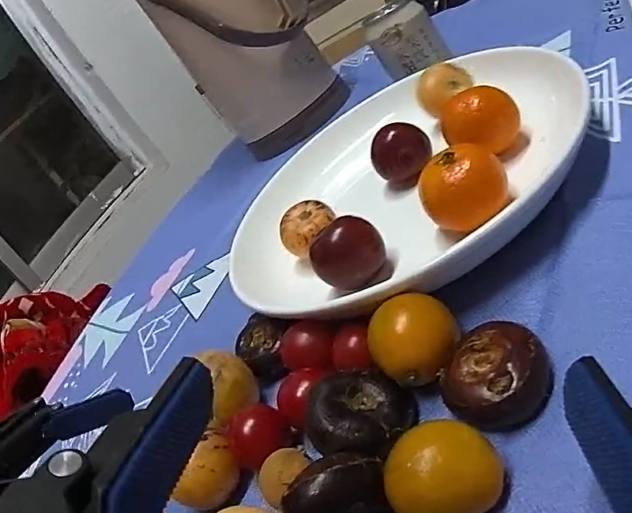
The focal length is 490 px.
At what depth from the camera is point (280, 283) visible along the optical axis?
31.3 centimetres

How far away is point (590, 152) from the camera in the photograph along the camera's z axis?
0.229 metres

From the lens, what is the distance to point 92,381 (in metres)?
0.457

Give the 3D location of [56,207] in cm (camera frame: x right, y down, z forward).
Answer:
(-85.3, -14.8, 141.9)

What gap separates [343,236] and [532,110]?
15.3 cm

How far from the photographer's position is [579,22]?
34.9cm

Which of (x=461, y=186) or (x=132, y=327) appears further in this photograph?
(x=132, y=327)

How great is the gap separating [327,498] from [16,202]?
1551 mm

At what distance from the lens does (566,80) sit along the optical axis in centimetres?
24.5

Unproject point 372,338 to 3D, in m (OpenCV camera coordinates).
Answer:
(0.023, 0.034, 0.196)

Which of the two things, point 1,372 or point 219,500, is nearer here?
point 219,500

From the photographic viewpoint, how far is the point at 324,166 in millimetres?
400

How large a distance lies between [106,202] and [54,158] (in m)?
0.239

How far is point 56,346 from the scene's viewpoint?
2.659 feet

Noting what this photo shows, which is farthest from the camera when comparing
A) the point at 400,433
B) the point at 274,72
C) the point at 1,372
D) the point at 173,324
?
the point at 1,372

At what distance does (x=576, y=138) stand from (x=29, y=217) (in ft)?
5.139

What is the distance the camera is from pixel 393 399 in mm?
185

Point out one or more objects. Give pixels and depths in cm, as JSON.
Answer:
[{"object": "white plate", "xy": [561, 158], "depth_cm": 18.7}]
